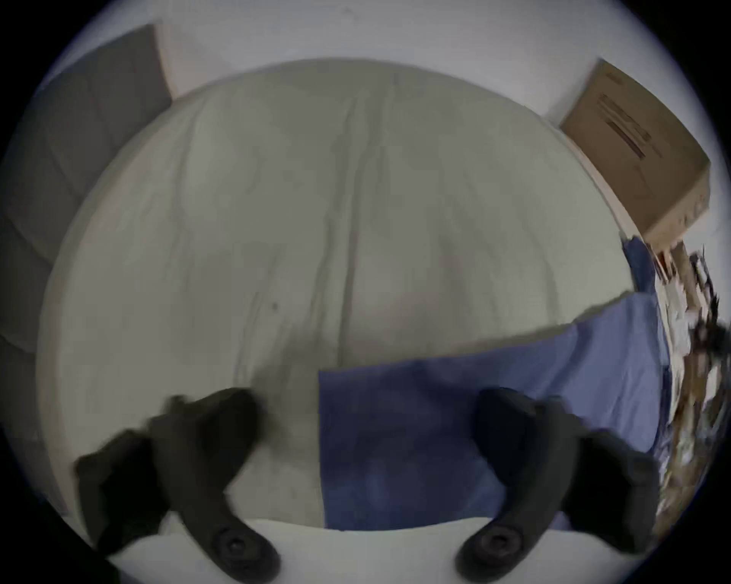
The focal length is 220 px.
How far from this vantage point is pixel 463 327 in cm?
9.8

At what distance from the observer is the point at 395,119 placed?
17.0 centimetres

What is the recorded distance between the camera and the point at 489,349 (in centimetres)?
9.5

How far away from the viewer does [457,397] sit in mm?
86

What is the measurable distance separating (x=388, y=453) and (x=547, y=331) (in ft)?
0.371

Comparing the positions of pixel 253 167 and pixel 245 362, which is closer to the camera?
pixel 245 362

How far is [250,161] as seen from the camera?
132 mm

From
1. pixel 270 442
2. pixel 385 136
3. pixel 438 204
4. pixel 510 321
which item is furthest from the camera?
pixel 385 136

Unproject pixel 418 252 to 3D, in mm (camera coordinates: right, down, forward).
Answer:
(28, -21, 111)

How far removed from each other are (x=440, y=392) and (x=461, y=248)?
7.9 cm

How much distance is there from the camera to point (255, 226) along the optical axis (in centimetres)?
11.0

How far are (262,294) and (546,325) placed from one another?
0.161 meters

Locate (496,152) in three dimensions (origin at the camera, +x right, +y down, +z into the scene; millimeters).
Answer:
(138, -149, 170)

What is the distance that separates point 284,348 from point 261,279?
0.120 feet

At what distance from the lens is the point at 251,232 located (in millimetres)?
108

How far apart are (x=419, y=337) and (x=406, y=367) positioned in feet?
0.049

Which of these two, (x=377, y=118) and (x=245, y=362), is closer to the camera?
(x=245, y=362)

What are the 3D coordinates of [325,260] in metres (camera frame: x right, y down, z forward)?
(-0.020, -0.016, 0.105)

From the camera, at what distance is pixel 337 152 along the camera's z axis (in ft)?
0.455

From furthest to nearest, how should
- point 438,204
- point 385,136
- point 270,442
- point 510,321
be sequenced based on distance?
point 385,136 → point 438,204 → point 510,321 → point 270,442

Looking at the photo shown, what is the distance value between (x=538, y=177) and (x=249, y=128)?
0.310 m

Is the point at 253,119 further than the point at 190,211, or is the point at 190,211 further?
the point at 253,119

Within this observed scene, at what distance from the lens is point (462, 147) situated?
162 millimetres
